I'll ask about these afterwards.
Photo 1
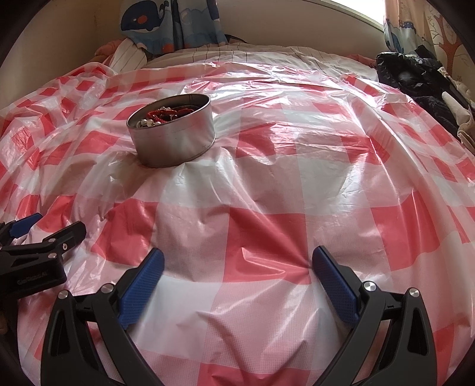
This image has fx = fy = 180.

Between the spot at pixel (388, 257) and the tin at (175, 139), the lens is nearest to the spot at pixel (388, 257).
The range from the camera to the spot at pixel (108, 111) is 266 mm.
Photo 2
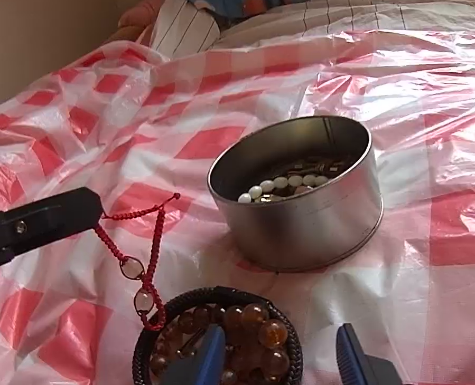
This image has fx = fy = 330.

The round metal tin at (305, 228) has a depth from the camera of 157 mm.
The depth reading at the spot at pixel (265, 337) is 120 mm.
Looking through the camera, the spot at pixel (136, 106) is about 570 mm away.
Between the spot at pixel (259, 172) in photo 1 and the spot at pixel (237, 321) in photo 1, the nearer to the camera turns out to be the spot at pixel (237, 321) in photo 1.
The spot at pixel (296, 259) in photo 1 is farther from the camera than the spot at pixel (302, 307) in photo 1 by 24 mm.
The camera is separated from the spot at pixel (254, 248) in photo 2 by 180 mm.
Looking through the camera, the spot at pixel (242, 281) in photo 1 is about 101 mm away.
